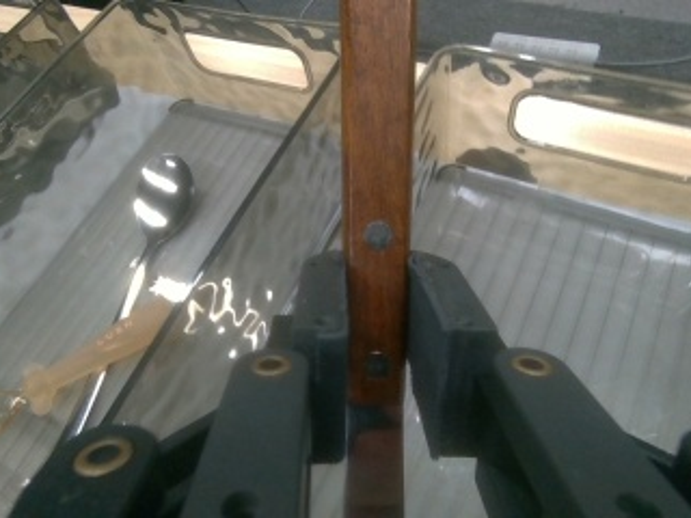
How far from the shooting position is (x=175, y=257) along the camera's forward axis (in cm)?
26.2

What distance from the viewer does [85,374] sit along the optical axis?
228mm

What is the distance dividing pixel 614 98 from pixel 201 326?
0.185m

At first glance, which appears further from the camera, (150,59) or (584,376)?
(150,59)

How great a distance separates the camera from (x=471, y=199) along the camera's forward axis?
25.2cm

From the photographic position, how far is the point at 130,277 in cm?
26.0

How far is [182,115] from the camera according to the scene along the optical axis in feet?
1.049

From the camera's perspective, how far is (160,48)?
286mm

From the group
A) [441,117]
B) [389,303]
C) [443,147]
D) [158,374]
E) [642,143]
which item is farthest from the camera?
[443,147]

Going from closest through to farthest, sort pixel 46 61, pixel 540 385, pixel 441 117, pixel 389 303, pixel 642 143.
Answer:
pixel 540 385 < pixel 389 303 < pixel 642 143 < pixel 441 117 < pixel 46 61

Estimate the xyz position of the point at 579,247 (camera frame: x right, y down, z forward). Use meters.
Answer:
(0.114, -0.006, 0.231)

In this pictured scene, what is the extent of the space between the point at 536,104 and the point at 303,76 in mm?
122

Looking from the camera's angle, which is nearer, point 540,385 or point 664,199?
point 540,385

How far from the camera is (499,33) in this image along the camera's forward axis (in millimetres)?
1304

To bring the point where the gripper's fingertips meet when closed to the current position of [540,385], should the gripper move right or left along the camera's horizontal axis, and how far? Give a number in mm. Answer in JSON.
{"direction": "right", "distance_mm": 21}

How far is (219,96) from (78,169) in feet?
0.325

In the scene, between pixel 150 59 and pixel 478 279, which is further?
pixel 150 59

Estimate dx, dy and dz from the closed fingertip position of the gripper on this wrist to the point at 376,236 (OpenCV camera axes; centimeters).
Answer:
(-0.1, -1.1, -2.8)

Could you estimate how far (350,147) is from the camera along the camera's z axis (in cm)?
8.2

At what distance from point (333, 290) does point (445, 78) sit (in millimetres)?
167

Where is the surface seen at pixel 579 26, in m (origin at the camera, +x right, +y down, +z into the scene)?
(0.629, -0.624, 1.268)

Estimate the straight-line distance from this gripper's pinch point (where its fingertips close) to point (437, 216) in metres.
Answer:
0.147

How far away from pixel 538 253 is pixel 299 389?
198 mm

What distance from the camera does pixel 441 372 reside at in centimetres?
7.4

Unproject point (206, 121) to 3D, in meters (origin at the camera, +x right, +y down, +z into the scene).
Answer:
(-0.094, -0.092, 0.313)

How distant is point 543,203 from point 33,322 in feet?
0.928

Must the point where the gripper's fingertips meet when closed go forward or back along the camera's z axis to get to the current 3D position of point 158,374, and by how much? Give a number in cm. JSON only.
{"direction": "forward", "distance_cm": 4.4}
